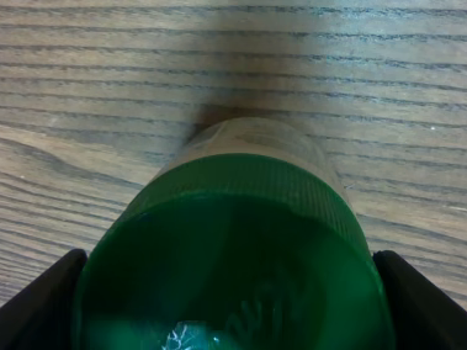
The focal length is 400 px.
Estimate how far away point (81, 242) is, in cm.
17.3
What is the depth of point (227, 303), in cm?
7.2
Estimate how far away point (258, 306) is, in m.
0.072
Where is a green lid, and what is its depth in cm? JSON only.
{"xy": [229, 268], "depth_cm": 7.1}
